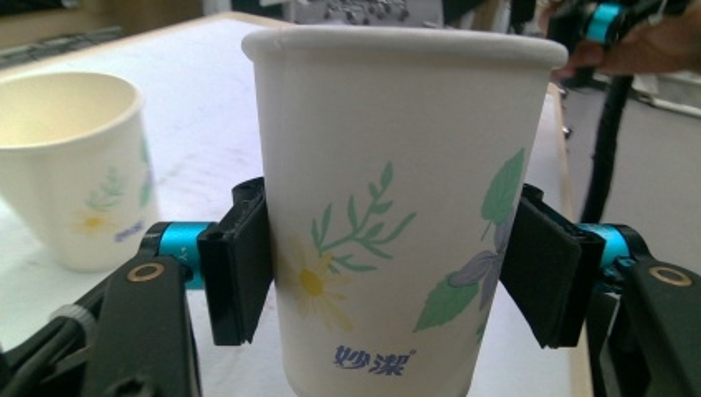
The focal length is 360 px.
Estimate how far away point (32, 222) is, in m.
0.157
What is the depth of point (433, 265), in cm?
6.8
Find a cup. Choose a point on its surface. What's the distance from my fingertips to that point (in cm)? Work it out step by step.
Where the fingertips would meet: pixel (381, 221), depth: about 11.4 cm
Cup: pixel (76, 181), depth: about 14.5 cm
Forward = object depth - fingertip depth = 14.5 - 11.4 = 3.1 cm
Right of the fingertips: about -12.1 cm
Down from the fingertips: about -1.4 cm
Straight-line distance = sqrt(forward^2 + right^2 + down^2) = sqrt(3.1^2 + (-12.1)^2 + (-1.4)^2) = 12.6 cm
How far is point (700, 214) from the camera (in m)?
1.247
